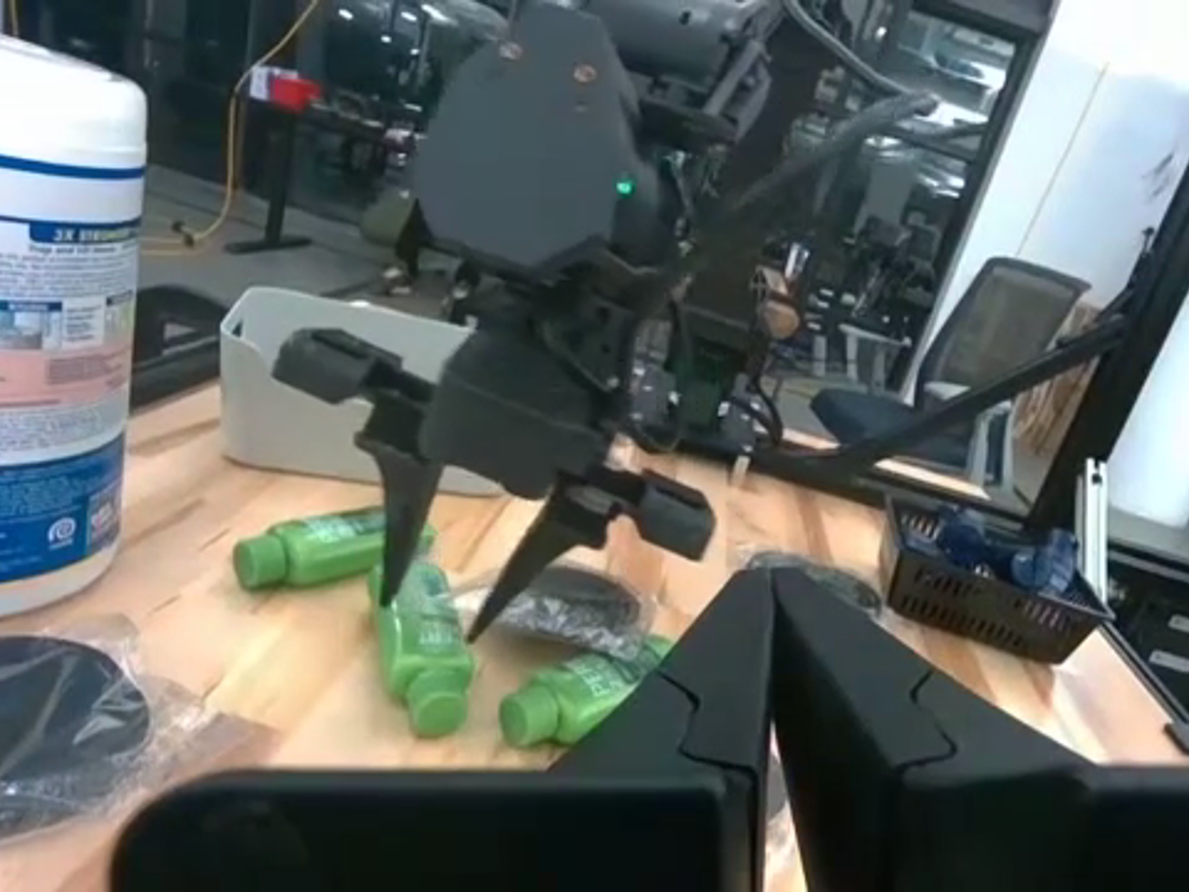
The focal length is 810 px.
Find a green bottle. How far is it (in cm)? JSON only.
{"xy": [318, 548], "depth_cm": 39.7}
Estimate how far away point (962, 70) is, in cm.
358.4
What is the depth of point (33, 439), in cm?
30.2
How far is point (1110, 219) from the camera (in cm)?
350.8
